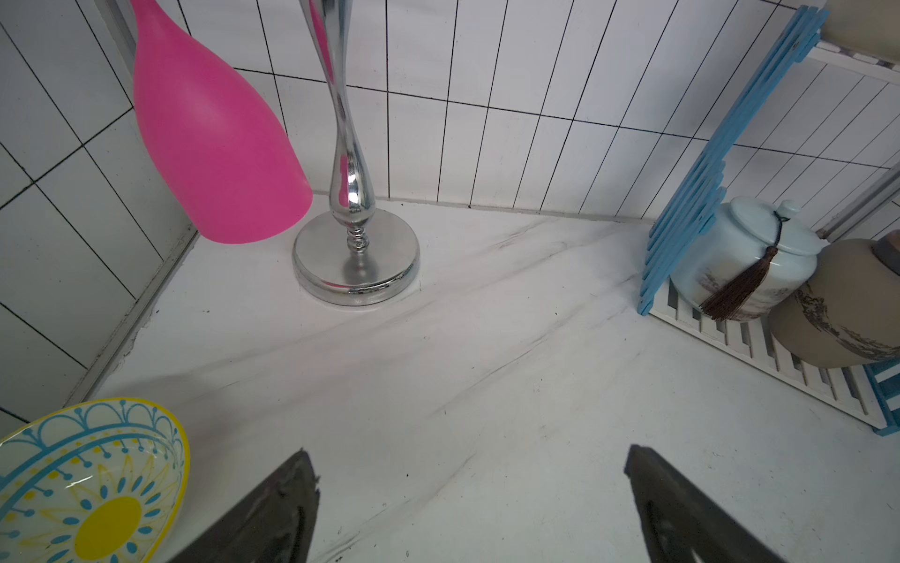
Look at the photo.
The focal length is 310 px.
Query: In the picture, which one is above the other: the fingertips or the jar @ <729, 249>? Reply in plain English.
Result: The jar @ <729, 249> appears above the fingertips in the picture.
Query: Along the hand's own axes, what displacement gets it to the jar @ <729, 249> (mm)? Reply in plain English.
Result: Using the gripper's own axes, the move from the fingertips to the jar @ <729, 249> is 327 millimetres to the right, 53 millimetres down and 301 millimetres forward.
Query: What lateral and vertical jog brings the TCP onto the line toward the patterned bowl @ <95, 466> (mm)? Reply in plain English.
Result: Needs 258 millimetres to the left and 118 millimetres down to point at the patterned bowl.
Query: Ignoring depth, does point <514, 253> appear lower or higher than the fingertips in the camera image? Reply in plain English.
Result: In the camera image, point <514, 253> appears higher than the fingertips.
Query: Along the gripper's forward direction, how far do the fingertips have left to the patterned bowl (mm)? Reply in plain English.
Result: Estimated 80 millimetres.
